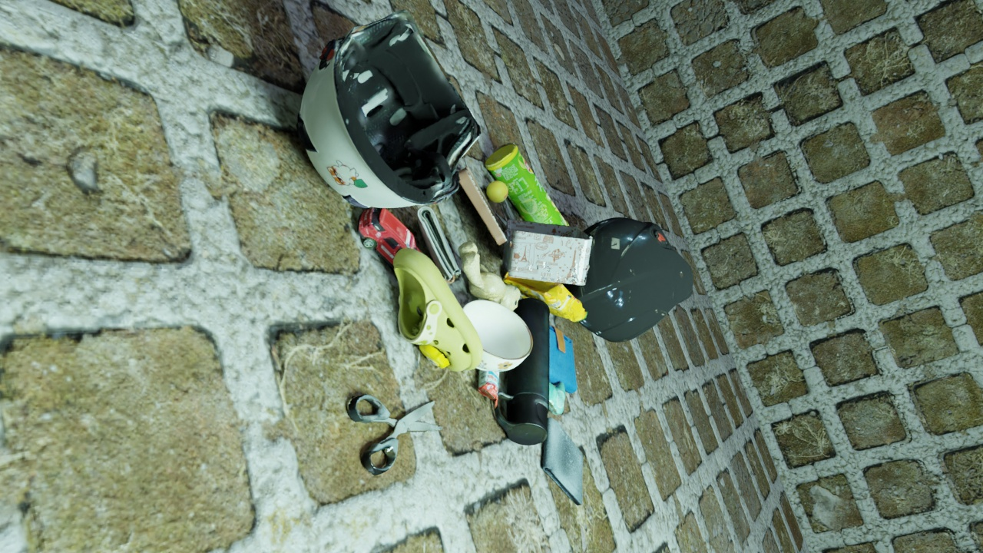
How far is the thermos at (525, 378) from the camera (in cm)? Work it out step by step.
Edge pixels: (524, 298), (521, 444)
True size parallel to the image plane ≈ 22.7 cm
Apparent size = sqrt((524 - 521)^2 + (444 - 298)^2) = 146 px
Focal length ≈ 700 px
Depth = focal length * true size / apparent size = 700 * 22.7 / 146 = 108.8 cm
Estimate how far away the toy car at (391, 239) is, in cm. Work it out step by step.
Edge pixels: (374, 208), (416, 250)
True size parallel to the image plane ≈ 7.9 cm
Apparent size = sqrt((416 - 374)^2 + (250 - 208)^2) = 59 px
Depth = focal length * true size / apparent size = 700 * 7.9 / 59 = 93.7 cm
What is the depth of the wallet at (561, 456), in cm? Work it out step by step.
Edge pixels: (548, 418), (581, 504)
True size parallel to the image plane ≈ 14.9 cm
Apparent size = sqrt((581 - 548)^2 + (504 - 418)^2) = 92 px
Depth = focal length * true size / apparent size = 700 * 14.9 / 92 = 113.4 cm
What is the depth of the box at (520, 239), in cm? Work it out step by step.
Edge pixels: (458, 175), (591, 249)
True size parallel to the image plane ≈ 25.2 cm
Apparent size = sqrt((591 - 458)^2 + (249 - 175)^2) = 152 px
Depth = focal length * true size / apparent size = 700 * 25.2 / 152 = 116.1 cm
